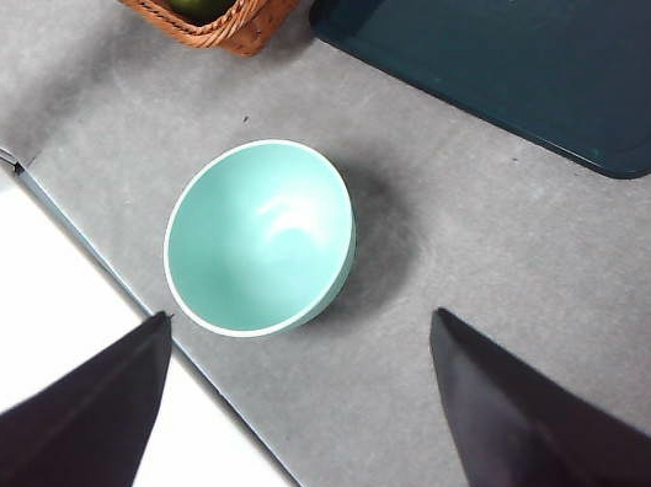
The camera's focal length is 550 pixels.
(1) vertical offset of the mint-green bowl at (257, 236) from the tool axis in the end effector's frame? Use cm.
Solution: 9 cm down
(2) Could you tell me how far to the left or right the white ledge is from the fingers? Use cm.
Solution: 19 cm left
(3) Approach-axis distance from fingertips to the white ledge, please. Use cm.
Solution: 23 cm
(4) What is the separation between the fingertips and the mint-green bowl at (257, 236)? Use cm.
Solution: 26 cm
